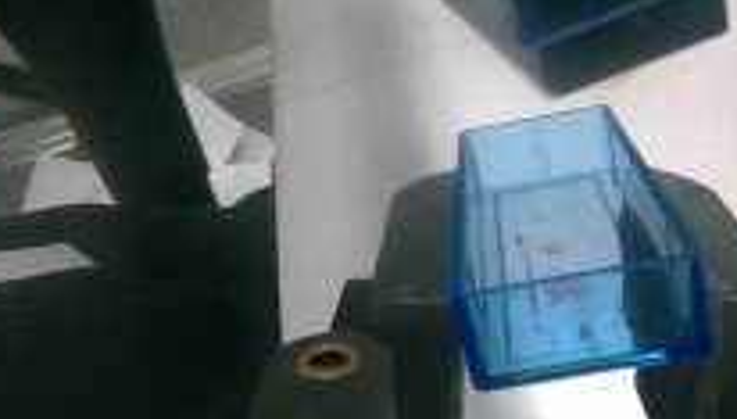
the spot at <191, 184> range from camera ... 49.5 cm
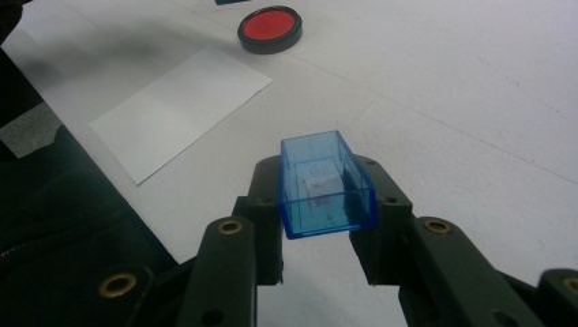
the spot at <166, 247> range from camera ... 19.9 cm
